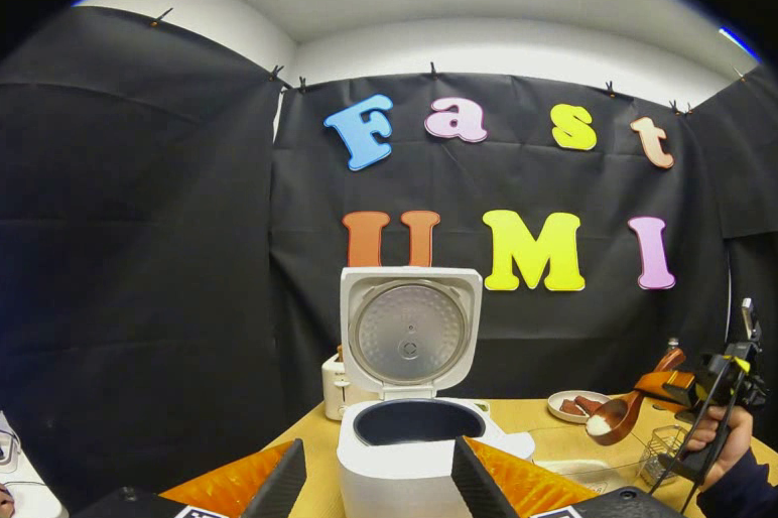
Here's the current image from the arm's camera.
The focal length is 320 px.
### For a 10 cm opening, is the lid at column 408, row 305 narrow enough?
No

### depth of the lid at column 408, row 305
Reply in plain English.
The estimated depth of the lid at column 408, row 305 from the camera is 49.0 cm.

